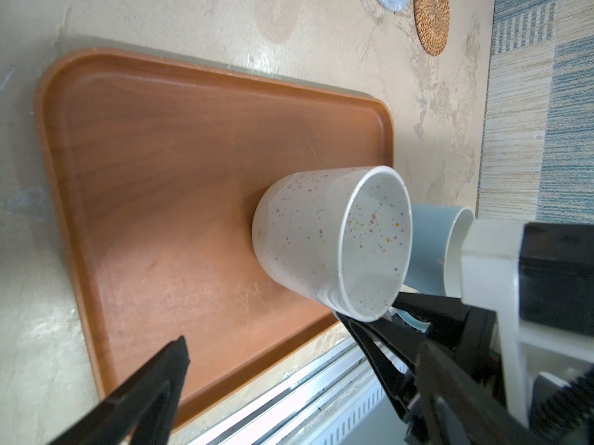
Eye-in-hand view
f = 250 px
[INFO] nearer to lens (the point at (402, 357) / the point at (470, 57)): the point at (402, 357)
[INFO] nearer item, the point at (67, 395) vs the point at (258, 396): the point at (67, 395)
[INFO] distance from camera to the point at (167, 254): 16.6 cm
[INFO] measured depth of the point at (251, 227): 20.3 cm
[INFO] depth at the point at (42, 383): 13.8 cm
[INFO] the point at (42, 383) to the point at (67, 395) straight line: 1.4 cm
